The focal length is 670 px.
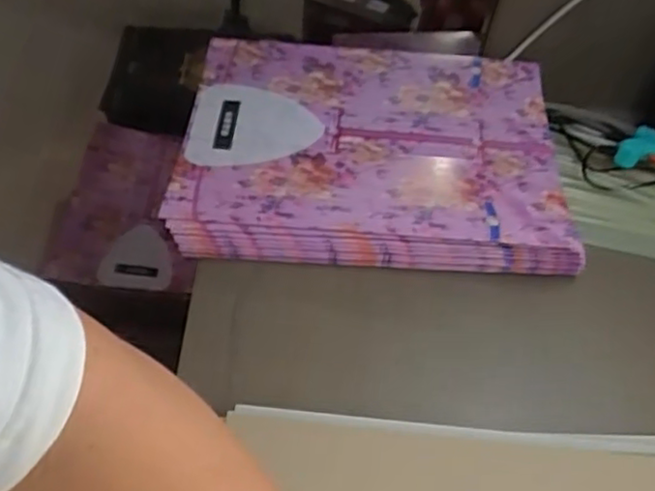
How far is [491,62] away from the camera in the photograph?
81.7 centimetres

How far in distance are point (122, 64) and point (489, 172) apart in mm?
1194

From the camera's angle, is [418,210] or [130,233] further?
[130,233]

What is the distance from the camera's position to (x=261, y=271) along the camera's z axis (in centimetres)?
63.8

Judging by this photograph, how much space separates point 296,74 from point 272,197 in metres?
0.202

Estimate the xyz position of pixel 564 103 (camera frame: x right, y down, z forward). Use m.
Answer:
(0.304, -0.182, 0.851)

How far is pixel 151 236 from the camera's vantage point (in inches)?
49.44

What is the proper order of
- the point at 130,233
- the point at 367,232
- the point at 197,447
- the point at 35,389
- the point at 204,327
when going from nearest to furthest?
the point at 35,389 < the point at 197,447 < the point at 204,327 < the point at 367,232 < the point at 130,233

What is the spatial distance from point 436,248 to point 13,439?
0.452 m

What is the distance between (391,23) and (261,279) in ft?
4.220

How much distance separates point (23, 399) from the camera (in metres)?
0.245

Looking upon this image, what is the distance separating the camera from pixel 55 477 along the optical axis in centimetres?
27.1

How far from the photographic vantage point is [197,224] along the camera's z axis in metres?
0.635

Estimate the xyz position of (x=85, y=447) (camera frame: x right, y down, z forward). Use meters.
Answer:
(-0.094, 0.079, 0.267)

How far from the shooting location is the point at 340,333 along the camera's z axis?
0.590 metres

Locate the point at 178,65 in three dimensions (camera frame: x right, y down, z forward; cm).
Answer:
(-35.1, -42.5, 160.6)

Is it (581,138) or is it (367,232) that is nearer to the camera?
(367,232)

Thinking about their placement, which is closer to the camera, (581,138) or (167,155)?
(581,138)

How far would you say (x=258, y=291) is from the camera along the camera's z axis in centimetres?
61.6

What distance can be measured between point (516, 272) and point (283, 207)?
0.773 feet

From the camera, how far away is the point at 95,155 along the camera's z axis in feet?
4.612

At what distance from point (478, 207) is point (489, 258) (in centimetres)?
5.4

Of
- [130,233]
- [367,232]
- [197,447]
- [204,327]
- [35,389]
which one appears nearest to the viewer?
[35,389]
